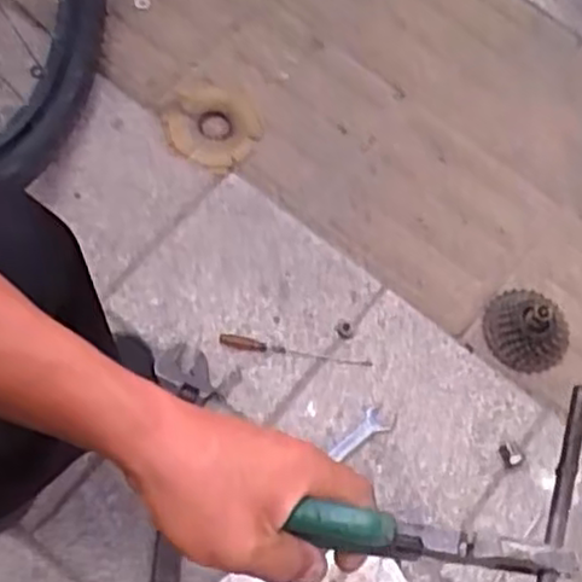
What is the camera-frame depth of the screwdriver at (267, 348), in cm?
101.9
